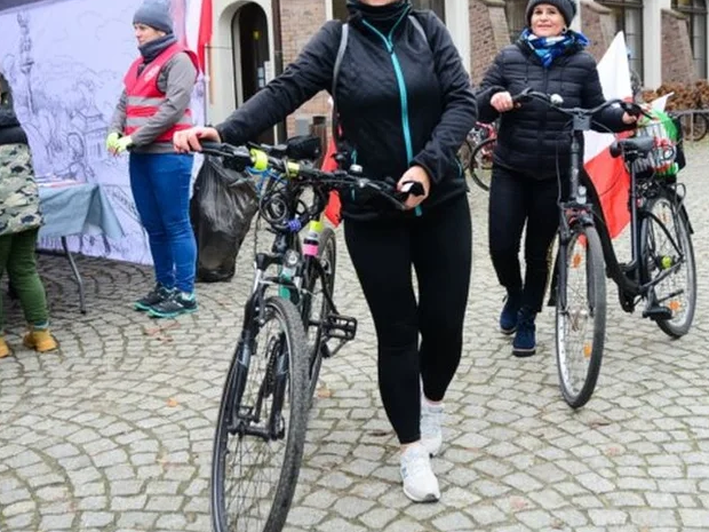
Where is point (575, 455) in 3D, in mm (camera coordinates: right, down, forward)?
(883, 755, 3583)

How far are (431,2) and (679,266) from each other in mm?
11620

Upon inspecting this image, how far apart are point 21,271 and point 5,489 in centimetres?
194

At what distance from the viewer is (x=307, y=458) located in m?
3.67

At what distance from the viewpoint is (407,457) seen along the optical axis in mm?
3266

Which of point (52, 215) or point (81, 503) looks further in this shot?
point (52, 215)

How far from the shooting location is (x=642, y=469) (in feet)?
11.3

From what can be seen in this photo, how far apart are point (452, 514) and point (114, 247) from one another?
201 inches

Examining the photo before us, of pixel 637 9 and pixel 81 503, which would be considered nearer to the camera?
pixel 81 503

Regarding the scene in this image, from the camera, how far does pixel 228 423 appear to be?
289 cm

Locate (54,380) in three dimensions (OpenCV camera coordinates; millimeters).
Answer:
(-1576, 598, 4736)

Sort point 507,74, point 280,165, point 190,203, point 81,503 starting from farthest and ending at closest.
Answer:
point 190,203, point 507,74, point 81,503, point 280,165

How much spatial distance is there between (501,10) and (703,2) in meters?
11.3

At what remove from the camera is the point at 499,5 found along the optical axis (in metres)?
15.7

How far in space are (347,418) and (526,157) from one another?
5.08ft

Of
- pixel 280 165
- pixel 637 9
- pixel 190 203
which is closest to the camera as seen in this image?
pixel 280 165

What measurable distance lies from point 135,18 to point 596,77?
9.47 ft

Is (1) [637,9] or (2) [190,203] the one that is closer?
(2) [190,203]

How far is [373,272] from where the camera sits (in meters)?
3.04

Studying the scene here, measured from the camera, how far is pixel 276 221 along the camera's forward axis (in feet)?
10.4

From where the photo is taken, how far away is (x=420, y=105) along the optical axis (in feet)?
9.73

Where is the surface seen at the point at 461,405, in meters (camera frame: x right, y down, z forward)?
(0.50, 0.64, 4.16)

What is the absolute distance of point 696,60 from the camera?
24259mm
